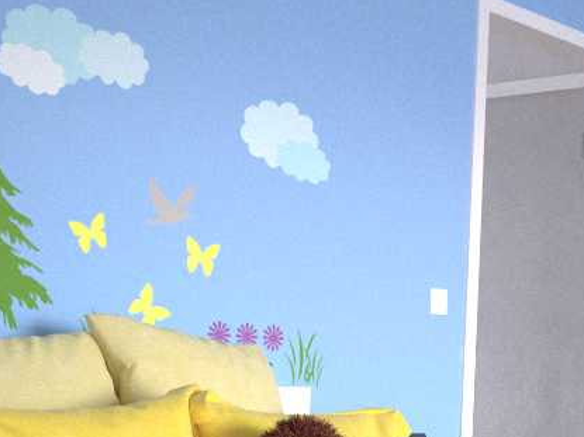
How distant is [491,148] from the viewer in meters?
5.20

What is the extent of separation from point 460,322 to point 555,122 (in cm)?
133

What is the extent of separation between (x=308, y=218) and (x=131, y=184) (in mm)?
613

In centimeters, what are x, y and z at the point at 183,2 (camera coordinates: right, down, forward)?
(-28, -56, 331)

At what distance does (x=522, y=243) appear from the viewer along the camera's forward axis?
5041mm

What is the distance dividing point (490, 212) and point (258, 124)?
1.95m

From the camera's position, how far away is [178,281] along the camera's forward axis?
324 centimetres

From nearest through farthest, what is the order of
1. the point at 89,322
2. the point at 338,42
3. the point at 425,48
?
the point at 89,322, the point at 338,42, the point at 425,48

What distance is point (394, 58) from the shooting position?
152 inches

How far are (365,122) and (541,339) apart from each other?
1.61 m

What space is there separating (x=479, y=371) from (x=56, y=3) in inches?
106

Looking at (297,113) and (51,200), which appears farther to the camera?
(297,113)

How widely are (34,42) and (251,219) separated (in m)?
0.76

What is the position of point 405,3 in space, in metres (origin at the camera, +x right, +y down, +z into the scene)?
(0.36, -0.66, 3.90)

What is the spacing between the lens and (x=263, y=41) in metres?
3.49

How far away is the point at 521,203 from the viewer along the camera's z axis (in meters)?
5.07

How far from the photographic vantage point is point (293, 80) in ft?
11.7

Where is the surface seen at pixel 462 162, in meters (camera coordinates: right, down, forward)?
(0.56, -0.18, 4.06)

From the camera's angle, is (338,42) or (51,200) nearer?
(51,200)

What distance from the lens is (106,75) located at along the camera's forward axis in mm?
3129

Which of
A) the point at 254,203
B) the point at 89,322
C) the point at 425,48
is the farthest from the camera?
the point at 425,48

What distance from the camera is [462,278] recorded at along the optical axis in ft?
13.2

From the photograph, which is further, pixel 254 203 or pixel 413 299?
pixel 413 299
